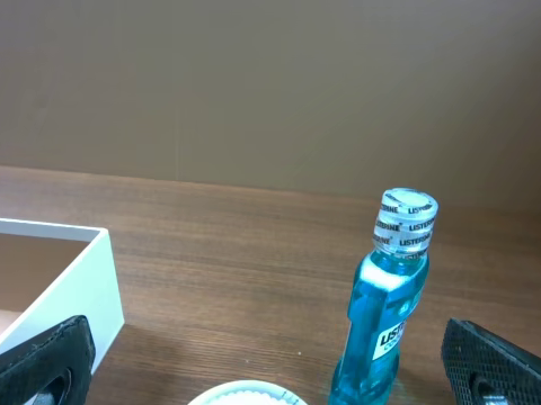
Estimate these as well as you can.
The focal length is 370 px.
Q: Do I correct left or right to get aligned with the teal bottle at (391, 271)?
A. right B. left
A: A. right
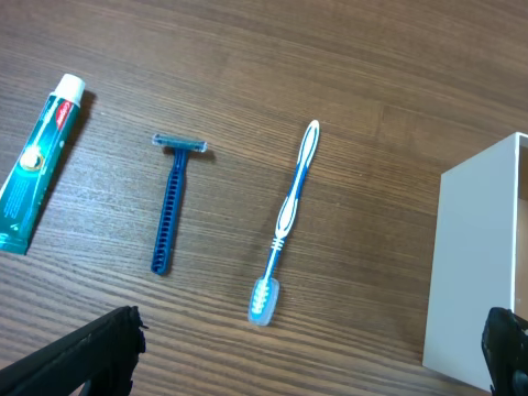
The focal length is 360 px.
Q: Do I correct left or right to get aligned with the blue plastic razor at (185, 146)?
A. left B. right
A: A. left
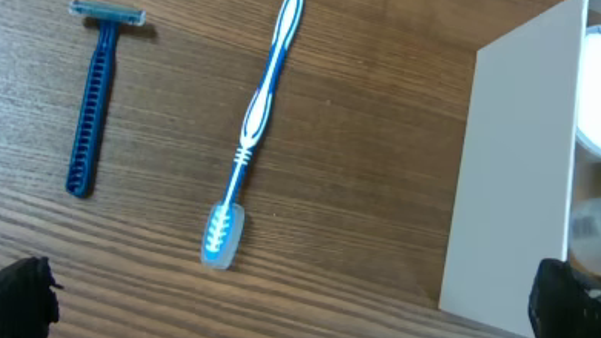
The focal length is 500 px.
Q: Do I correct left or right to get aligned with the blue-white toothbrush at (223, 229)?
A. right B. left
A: B. left
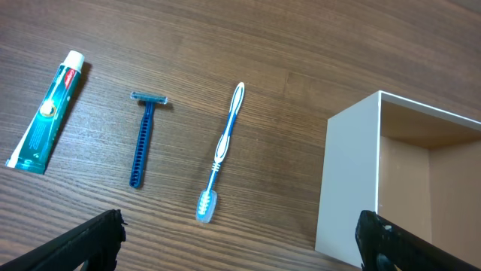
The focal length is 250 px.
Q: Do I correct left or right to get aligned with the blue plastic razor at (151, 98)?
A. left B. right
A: A. left
